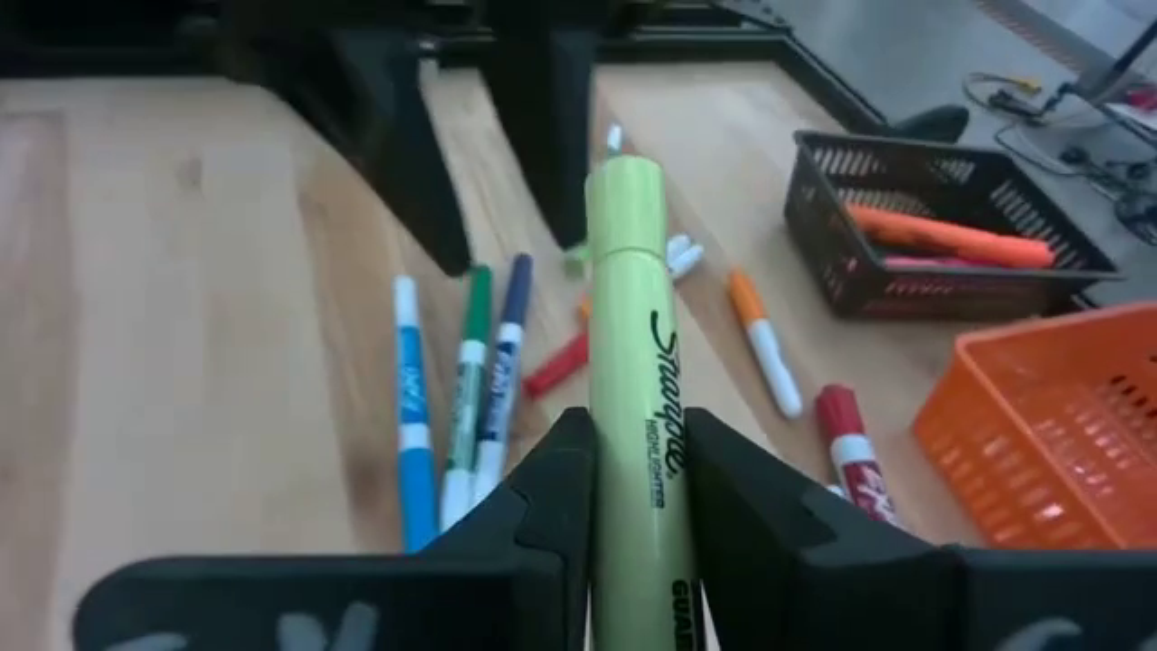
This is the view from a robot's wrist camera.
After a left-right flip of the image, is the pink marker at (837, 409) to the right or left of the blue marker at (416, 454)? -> left
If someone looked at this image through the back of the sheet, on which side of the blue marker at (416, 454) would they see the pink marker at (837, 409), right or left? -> left
